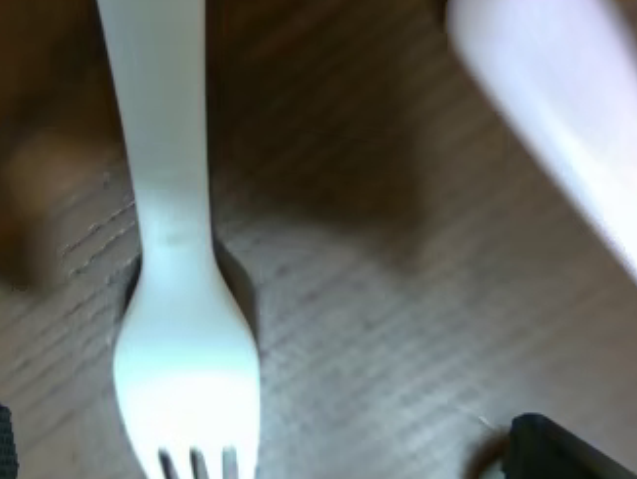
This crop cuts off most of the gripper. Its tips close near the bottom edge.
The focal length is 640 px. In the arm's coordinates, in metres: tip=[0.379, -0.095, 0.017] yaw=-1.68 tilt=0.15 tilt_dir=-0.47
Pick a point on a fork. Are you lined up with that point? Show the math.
Fork: at (184, 362)
Where the gripper would land: (247, 386)
Gap right in the picture ≈ -0.011 m
Gap up in the picture ≈ 0.005 m
Picture right, in the arm's axes = (cos(yaw), sin(yaw)) = (cos(-1.68), sin(-1.68)) = (-0.109, -0.994)
Picture up, in the arm's axes = (-sin(yaw), cos(yaw)) = (0.994, -0.109)
Move = gap right · picture right + gap up · picture up = -0.011 · (-0.109, -0.994) + 0.005 · (0.994, -0.109) = (0.006, 0.010) m
New position = tip + move = (0.379, -0.095) + (0.006, 0.010) = (0.385, -0.085) m
Length of the move = √(0.006² + 0.010²) = 0.012 m
Lined up (within 0.02 m)? 0.012 < 0.02, so yes
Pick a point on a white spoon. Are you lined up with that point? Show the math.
White spoon: at (540, 34)
Where the gripper would land: (247, 386)
Gap right in the picture ≈ 0.048 m
Gap up in the picture ≈ 0.061 m
Picture right, in the arm's axes = (cos(yaw), sin(yaw)) = (cos(-1.68), sin(-1.68)) = (-0.109, -0.994)
Picture up, in the arm's axes = (-sin(yaw), cos(yaw)) = (0.994, -0.109)
Move = gap right · picture right + gap up · picture up = 0.048 · (-0.109, -0.994) + 0.061 · (0.994, -0.109) = (0.055, -0.054) m
New position = tip + move = (0.379, -0.095) + (0.055, -0.054) = (0.434, -0.149) m
Length of the move = √(0.055² + (-0.054)²) = 0.077 m
Lined up (within 0.02 m)? 0.077 ≥ 0.02, so no
